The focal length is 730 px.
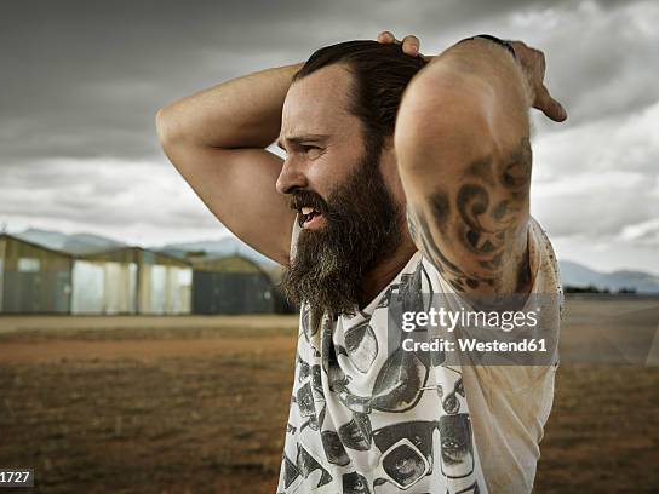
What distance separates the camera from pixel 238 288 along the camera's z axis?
21.4m

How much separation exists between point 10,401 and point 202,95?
12533 mm

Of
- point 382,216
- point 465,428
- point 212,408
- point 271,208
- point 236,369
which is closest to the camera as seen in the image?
point 465,428

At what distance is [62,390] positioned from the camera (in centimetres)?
1352

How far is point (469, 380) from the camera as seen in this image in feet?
3.91

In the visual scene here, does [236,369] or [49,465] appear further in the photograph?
[236,369]

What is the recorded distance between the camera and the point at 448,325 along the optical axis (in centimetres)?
113

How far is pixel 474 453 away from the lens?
1.17 meters

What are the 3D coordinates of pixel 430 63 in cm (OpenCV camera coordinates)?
(11, -20, 81)

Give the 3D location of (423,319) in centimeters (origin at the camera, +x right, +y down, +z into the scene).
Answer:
(16, 12, 122)

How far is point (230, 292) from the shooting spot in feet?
70.2

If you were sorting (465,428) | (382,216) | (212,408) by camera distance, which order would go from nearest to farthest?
(465,428), (382,216), (212,408)

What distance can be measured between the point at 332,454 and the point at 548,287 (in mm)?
557

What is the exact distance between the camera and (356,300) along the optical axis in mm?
1464

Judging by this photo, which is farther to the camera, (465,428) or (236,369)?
(236,369)

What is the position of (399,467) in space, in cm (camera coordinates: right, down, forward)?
(12, 39, 129)

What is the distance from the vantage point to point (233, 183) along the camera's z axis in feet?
6.28

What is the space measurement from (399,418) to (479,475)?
0.57ft

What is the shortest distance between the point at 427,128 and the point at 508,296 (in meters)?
0.33

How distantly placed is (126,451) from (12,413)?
2.64 m

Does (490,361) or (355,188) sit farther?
(355,188)

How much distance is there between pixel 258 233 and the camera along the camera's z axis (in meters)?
1.87

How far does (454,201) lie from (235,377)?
14.8 metres
